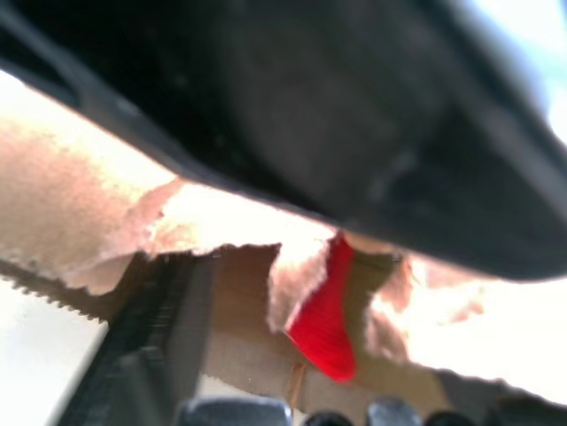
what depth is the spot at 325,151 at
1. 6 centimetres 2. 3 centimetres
1
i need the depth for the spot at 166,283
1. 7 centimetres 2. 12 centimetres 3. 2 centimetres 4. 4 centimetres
1
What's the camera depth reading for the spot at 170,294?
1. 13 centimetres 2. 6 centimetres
2
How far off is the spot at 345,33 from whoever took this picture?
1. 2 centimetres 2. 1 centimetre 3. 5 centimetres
3
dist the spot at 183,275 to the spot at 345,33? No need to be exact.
5 centimetres.
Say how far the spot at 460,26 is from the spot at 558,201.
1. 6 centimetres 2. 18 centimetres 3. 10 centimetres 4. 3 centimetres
4
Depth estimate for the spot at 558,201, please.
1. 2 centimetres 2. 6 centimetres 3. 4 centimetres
2
